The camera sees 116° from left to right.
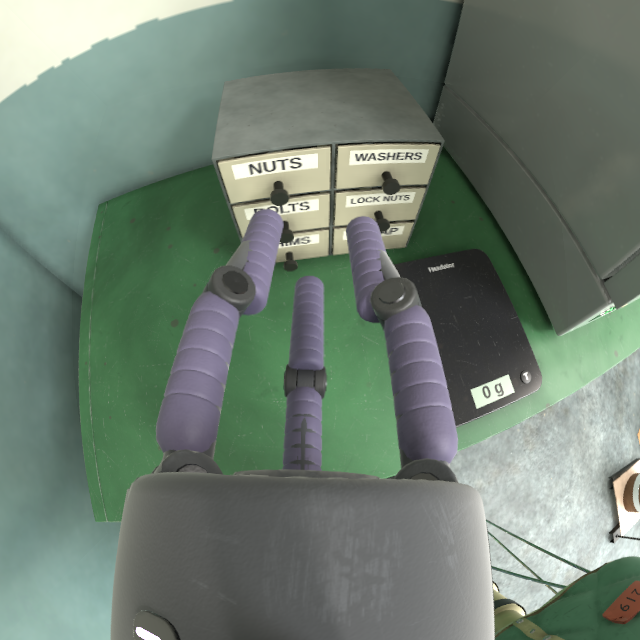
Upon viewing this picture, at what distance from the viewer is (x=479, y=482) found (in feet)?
3.543

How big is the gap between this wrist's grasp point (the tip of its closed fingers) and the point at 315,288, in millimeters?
17

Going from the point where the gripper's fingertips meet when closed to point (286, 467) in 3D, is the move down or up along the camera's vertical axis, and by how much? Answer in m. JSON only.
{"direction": "down", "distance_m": 0.073}

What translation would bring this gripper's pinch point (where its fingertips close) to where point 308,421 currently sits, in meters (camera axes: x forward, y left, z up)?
(-0.019, 0.001, -0.059)

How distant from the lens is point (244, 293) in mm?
85

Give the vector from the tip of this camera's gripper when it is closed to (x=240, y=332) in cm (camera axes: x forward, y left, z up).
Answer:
(25.9, 9.6, -3.9)

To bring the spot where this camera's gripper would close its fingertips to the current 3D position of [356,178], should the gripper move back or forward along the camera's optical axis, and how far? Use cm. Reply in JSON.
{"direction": "forward", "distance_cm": 17.0}

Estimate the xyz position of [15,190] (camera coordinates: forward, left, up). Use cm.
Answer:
(36.3, 57.8, 24.6)

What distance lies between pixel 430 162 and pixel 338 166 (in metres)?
0.097

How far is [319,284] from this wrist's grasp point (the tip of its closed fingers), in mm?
20

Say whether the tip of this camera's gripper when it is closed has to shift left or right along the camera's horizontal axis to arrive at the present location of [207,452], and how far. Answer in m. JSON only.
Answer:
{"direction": "left", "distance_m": 0.020}

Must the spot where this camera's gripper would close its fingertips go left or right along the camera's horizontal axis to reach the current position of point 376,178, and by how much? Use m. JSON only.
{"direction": "right", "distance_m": 0.062}

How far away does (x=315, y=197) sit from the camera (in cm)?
31.7

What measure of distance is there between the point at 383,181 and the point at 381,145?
49mm

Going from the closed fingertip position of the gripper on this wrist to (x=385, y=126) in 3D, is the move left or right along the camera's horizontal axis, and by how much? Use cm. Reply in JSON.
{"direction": "right", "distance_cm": 6.8}

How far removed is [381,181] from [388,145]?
0.048 meters

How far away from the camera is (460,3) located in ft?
0.935

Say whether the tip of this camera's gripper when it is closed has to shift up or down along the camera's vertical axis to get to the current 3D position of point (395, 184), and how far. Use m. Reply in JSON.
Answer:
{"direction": "up", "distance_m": 0.109}

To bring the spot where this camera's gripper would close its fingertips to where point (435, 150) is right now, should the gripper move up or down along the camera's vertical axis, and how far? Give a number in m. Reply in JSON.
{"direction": "up", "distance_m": 0.146}

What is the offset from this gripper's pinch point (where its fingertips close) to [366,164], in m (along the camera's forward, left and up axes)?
(0.154, -0.049, 0.129)
